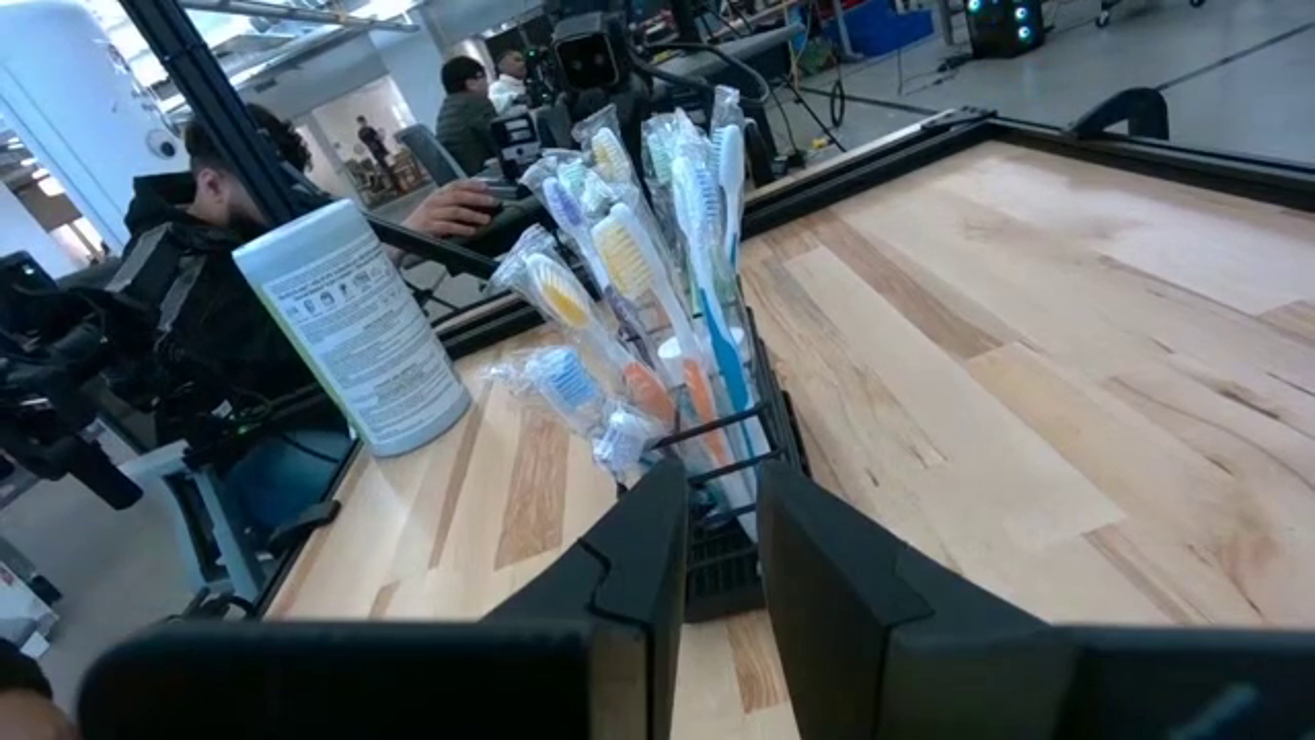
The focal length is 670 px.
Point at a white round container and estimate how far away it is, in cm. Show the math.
Pixel: (317, 268)
Opposite edges: (290, 225), (432, 439)
Size in the image = √((432 − 290)² + (439 − 225)²) = 257 px
Physical size ≈ 21.2 cm
Distance from the camera = focal length × physical size / size in the image = 670 × 21.2 / 257 = 55.3 cm
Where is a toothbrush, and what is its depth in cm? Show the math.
Pixel: (559, 288)
Opposite edges: (530, 256), (669, 424)
Size in the image = √((669 − 530)² + (424 − 256)²) = 218 px
Physical size ≈ 7.6 cm
Distance from the camera = focal length × physical size / size in the image = 670 × 7.6 / 218 = 23.4 cm
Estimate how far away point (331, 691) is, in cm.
3.5
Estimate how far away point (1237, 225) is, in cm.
41.5
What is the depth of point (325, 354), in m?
0.559
